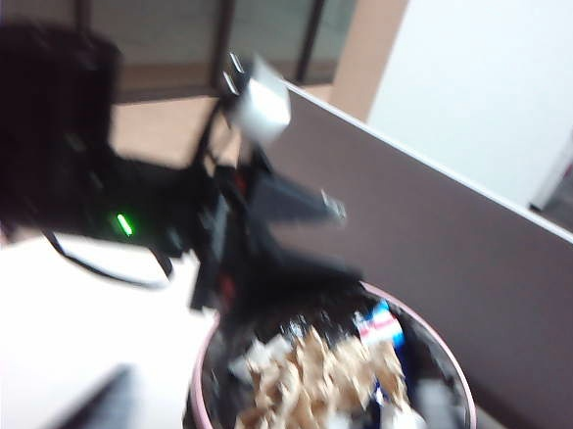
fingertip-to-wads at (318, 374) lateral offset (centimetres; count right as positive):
0.5
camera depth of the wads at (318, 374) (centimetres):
36.7
